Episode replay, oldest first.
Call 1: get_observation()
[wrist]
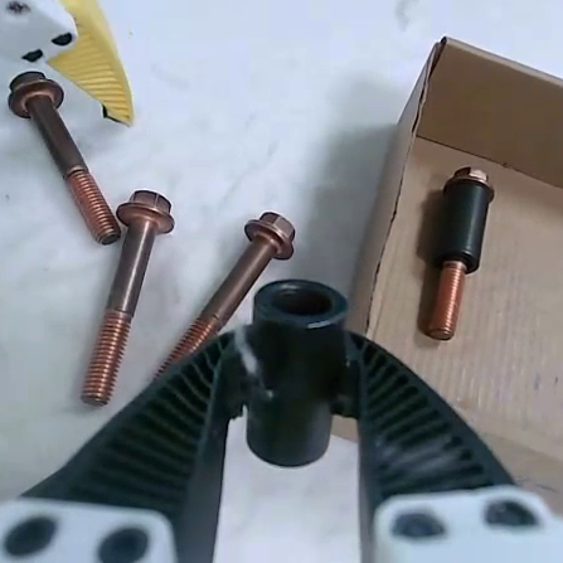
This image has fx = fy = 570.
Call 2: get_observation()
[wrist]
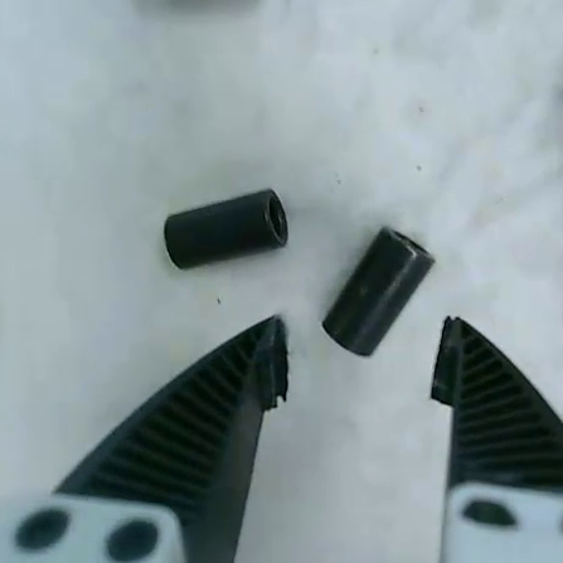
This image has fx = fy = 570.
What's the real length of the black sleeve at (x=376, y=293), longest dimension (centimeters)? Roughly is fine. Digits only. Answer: 4
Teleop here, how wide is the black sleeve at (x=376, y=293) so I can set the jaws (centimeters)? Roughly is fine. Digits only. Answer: 2
